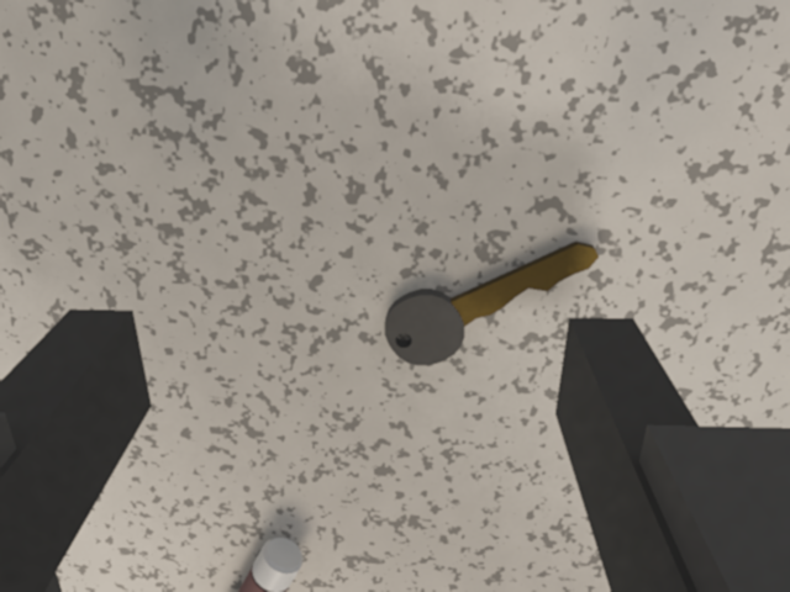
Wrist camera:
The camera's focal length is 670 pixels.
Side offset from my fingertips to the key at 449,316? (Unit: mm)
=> Right by 20 millimetres
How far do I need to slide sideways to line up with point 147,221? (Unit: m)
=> Left by 0.050 metres
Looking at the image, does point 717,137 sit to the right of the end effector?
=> Yes
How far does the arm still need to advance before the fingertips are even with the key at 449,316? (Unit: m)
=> Approximately 0.032 metres
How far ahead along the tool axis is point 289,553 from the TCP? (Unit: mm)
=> Approximately 29 millimetres
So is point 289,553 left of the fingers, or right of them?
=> Left
